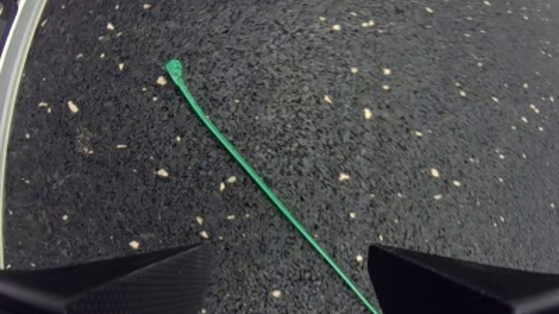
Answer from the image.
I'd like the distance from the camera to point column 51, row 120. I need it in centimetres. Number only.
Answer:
16.2
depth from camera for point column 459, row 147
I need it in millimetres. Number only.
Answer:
192
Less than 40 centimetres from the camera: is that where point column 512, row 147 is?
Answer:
Yes.
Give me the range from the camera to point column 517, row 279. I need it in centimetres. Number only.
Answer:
4.7
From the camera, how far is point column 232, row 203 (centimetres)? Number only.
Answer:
17.1
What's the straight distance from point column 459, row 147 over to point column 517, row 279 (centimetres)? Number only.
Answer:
16.6
